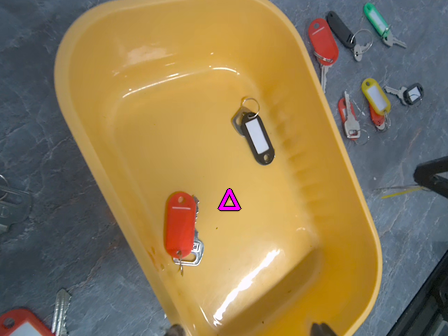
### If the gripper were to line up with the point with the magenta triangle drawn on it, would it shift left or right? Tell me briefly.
I'm going with left.

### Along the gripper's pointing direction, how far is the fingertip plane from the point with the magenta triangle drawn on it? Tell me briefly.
Around 0.126 m forward.

